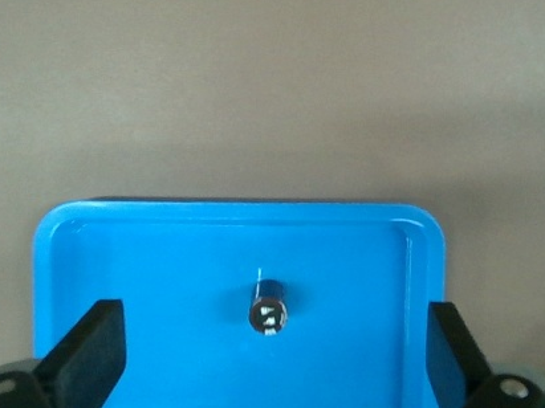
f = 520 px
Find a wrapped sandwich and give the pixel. not in frame
